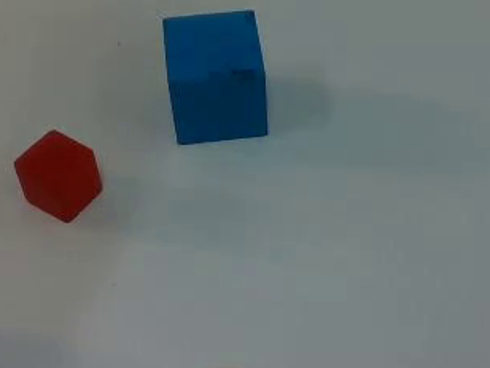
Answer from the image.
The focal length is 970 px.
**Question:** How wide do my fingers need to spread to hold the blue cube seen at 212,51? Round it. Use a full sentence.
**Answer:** Width-wise, the blue cube seen at 212,51 comes in at 5 cm.

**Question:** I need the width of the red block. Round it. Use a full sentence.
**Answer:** The real-world width of the red block is close to 4 cm.

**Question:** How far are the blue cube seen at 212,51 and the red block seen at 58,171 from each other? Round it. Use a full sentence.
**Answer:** Going straight from the blue cube seen at 212,51 to the red block seen at 58,171 covers 10 cm.

